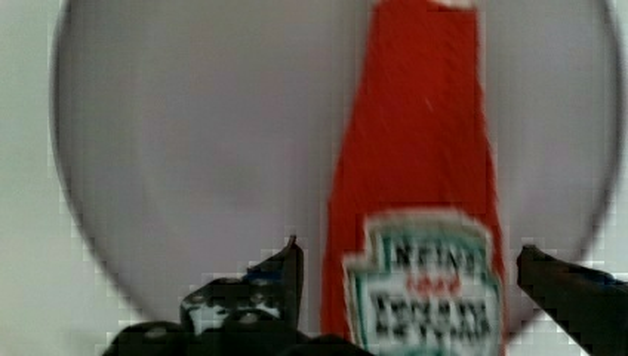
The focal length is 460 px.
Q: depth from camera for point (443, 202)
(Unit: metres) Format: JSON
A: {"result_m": 0.174}
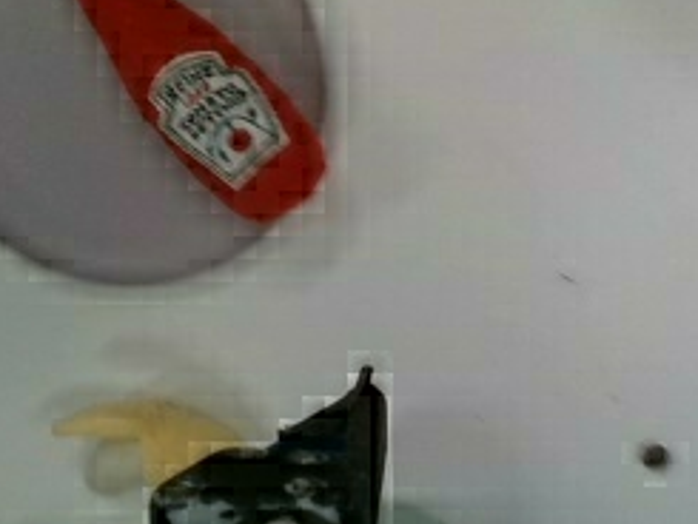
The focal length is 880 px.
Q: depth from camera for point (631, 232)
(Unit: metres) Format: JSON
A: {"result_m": 0.524}
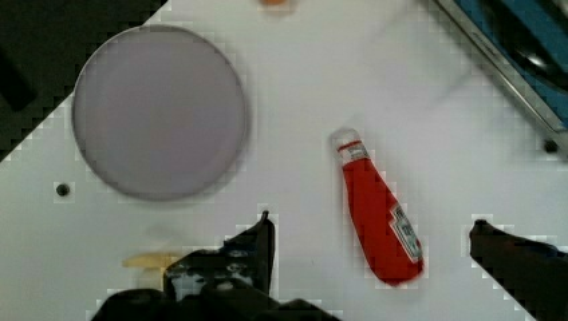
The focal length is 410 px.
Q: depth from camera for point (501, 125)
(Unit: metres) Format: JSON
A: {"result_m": 0.582}
